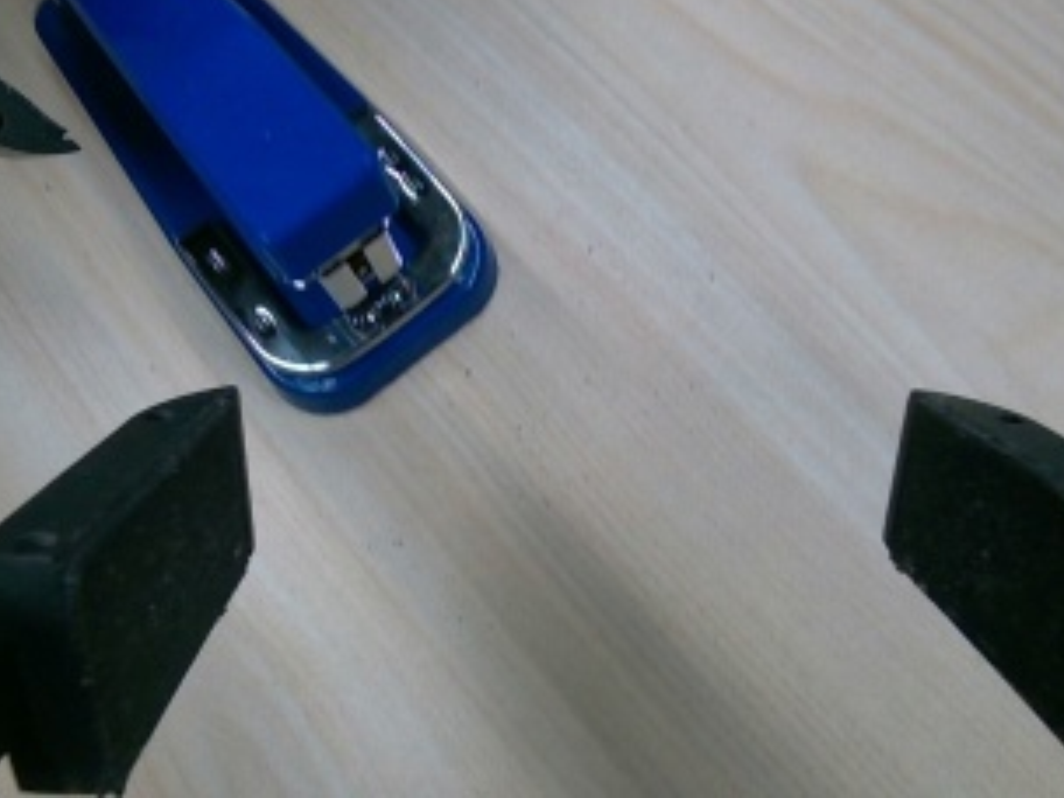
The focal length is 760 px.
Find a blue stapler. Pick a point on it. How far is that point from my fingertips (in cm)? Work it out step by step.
Where the fingertips would meet: pixel (563, 421), depth: about 11.2 cm
Blue stapler: pixel (327, 239), depth: about 11.8 cm
Ahead = object depth - fingertip depth = 11.8 - 11.2 = 0.6 cm
Right of the fingertips: about -3.6 cm
Down from the fingertips: about -2.8 cm
Distance = sqrt(ahead^2 + right^2 + down^2) = sqrt(0.6^2 + (-3.6)^2 + (-2.8)^2) = 4.6 cm
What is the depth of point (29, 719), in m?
0.060
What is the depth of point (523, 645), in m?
0.153
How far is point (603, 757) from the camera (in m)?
0.147
